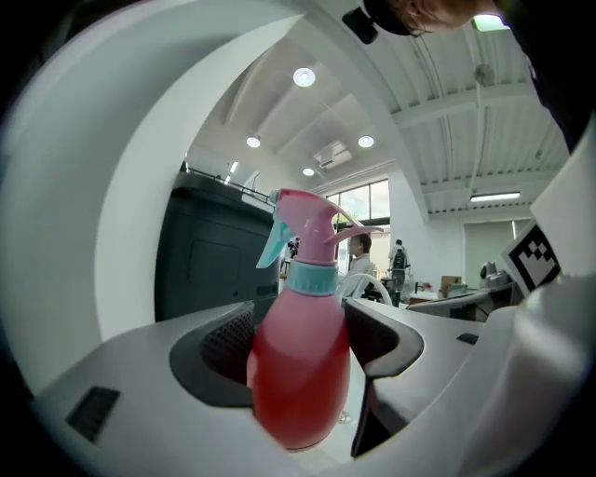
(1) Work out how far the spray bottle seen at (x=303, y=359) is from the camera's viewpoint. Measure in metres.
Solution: Depth: 0.075 m.
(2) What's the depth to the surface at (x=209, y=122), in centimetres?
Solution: 435.8 cm or so.
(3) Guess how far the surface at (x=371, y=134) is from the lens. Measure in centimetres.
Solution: About 436.4 cm from the camera.
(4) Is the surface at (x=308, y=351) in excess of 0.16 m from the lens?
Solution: No
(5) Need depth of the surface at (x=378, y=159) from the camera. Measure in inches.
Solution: That's 190.4 in.
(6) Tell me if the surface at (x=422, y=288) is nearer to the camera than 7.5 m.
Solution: Yes
